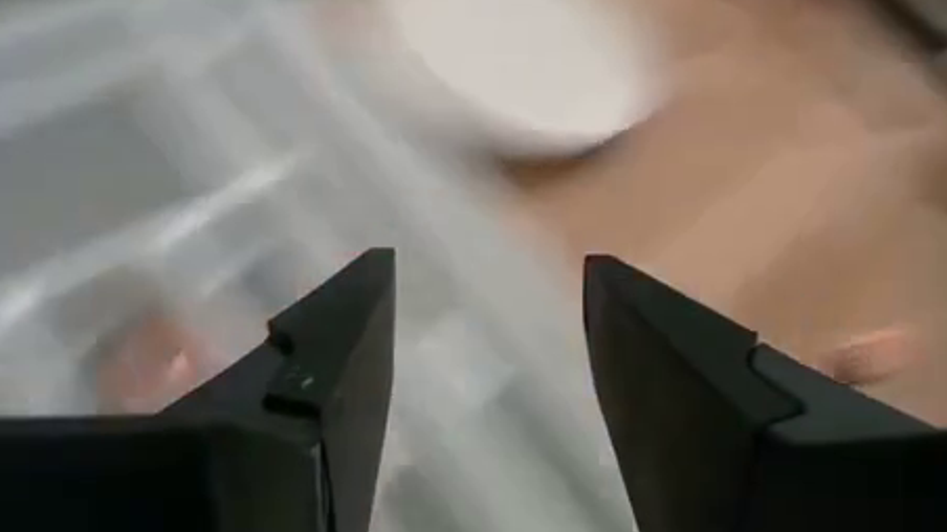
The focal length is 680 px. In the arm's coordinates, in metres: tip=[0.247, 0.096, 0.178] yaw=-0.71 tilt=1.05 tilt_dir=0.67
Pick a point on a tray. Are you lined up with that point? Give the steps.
Tray: pixel (15, 151)
Spot straight below the gripper: (309, 530)
Error right in the image ≈ -0.148 m
Error up in the image ≈ 0.140 m
Image right, in the arm's axes = (cos(yaw), sin(yaw)) = (cos(-0.71), sin(-0.71)) = (0.758, -0.652)
Image up, in the arm's axes = (-sin(yaw), cos(yaw)) = (0.652, 0.758)
Move = error right · image right + error up · image up = -0.148 · (0.758, -0.652) + 0.140 · (0.652, 0.758) = (-0.021, 0.203) m
Goal = tip + move = (0.247, 0.096) + (-0.021, 0.203) = (0.226, 0.299) m
Length of the move = √((-0.021)² + 0.203²) = 0.204 m
Lined up (within 0.02 m)? 0.204 ≥ 0.02, so no
